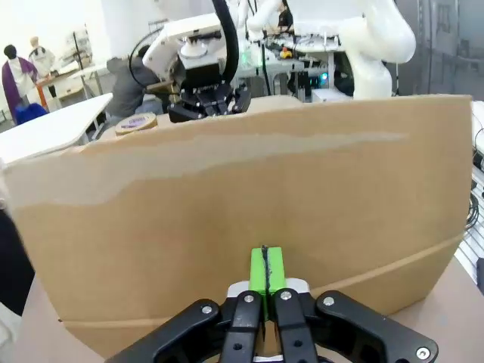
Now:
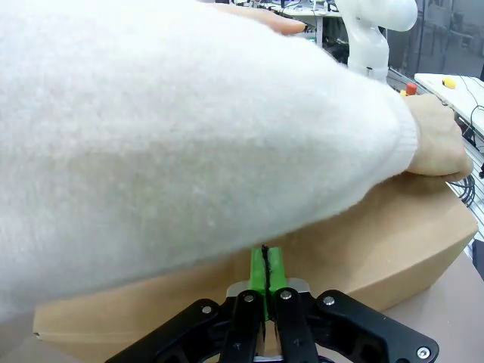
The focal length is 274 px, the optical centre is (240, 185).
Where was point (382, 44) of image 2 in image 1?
[384, 76]
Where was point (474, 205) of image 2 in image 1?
[478, 225]
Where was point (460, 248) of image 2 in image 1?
[446, 255]
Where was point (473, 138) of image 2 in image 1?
[478, 161]
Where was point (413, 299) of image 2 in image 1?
[409, 309]
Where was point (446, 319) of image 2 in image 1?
[442, 327]
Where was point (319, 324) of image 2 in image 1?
on the gripper
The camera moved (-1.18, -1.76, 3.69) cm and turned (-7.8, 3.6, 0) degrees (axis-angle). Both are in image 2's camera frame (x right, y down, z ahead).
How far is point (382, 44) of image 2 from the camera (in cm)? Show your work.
Match in image 1: (384, 76)
Lens distortion: too large to triangulate
Depth by eye ≈ 56.5 cm
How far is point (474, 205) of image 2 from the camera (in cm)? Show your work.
Match in image 1: (478, 225)
Lens distortion: too large to triangulate
Depth by eye ≈ 47.5 cm
